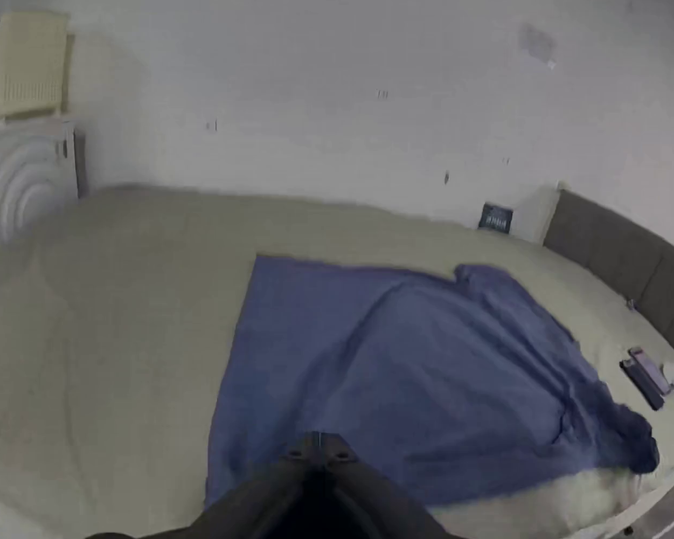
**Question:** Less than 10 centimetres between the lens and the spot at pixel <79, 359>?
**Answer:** no

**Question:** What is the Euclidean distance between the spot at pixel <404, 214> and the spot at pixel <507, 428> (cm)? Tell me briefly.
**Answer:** From the spot at pixel <404, 214> to the spot at pixel <507, 428> it is 102.5 centimetres.

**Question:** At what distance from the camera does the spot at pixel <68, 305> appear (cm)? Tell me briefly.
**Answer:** The depth of the spot at pixel <68, 305> is 35.2 centimetres.

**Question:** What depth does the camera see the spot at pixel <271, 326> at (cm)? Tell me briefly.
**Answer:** The z-distance from the camera to the spot at pixel <271, 326> is 40.2 centimetres.

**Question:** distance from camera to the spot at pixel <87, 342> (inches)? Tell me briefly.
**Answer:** The spot at pixel <87, 342> sits 11.8 inches from the camera.

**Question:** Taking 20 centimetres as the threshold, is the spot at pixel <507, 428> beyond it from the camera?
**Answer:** yes

